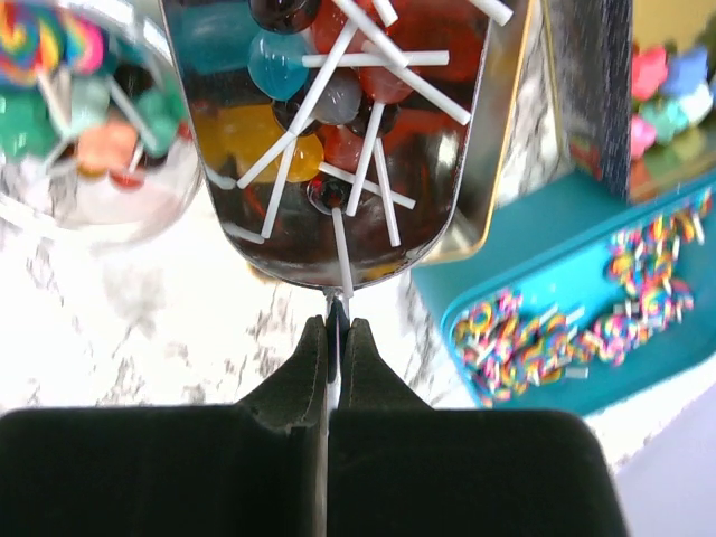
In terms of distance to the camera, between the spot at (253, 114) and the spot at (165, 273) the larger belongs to the spot at (165, 273).
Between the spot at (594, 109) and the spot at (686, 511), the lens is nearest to the spot at (594, 109).
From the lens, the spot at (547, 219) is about 9.7 inches away.
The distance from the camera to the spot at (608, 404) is 13.3 inches.
